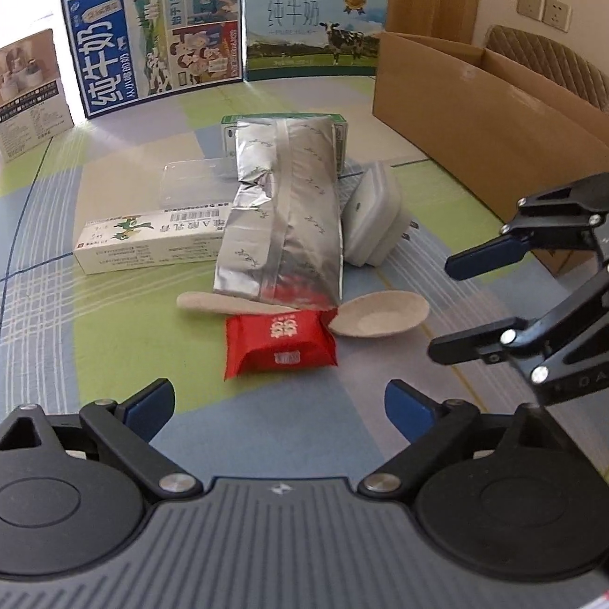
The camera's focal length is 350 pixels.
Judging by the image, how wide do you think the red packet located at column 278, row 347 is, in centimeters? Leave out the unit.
3.1
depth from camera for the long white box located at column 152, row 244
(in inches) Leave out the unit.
9.2
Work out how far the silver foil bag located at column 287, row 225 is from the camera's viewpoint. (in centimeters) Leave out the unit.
21.1
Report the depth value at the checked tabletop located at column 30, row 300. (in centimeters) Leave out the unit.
22.4
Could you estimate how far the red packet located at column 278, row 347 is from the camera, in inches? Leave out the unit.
6.9
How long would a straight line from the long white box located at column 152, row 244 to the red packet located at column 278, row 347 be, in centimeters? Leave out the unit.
12.3
